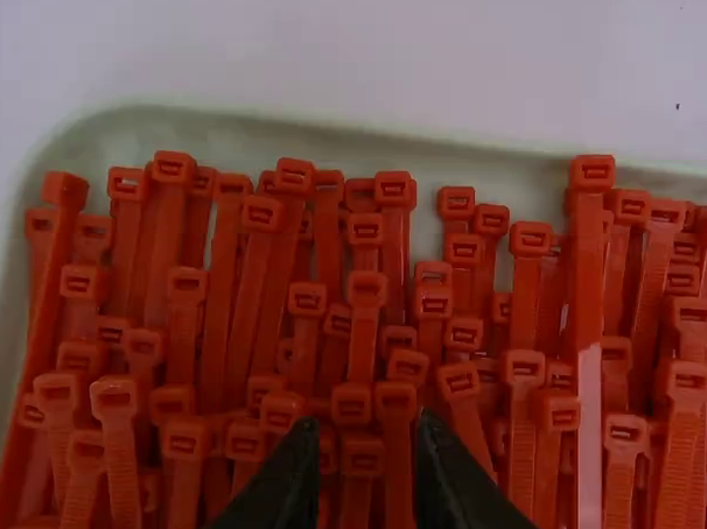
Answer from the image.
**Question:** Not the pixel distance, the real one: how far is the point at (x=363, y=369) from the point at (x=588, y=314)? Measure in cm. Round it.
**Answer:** 5 cm

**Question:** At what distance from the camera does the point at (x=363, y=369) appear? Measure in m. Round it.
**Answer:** 0.11 m

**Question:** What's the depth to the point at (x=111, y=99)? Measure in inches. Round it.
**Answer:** 5 in

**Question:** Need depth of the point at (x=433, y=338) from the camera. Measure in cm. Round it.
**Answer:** 11 cm

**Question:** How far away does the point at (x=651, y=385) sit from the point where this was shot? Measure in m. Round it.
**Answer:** 0.11 m

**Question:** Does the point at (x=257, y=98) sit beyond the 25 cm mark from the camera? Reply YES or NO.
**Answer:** NO

